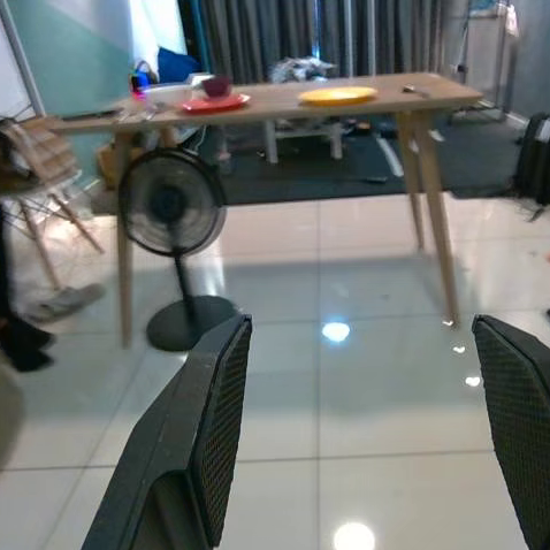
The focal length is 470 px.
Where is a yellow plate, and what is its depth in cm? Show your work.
Location: (337, 94)
Edge pixels: (298, 98), (376, 94)
Span in the image = sqrt((376 - 298)^2 + (98 - 94)^2) = 78 px
True span ≈ 18.6 cm
Depth = focal length * true span / span in the image = 470 * 18.6 / 78 = 112.1 cm
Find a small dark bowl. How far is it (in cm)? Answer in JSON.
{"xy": [218, 84], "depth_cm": 122.5}
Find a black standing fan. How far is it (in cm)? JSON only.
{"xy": [176, 224], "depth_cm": 127.8}
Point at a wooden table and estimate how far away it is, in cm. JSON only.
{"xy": [427, 97], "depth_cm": 105.6}
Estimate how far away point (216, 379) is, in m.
0.082
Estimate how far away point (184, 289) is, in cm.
139.6
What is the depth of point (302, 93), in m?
1.239
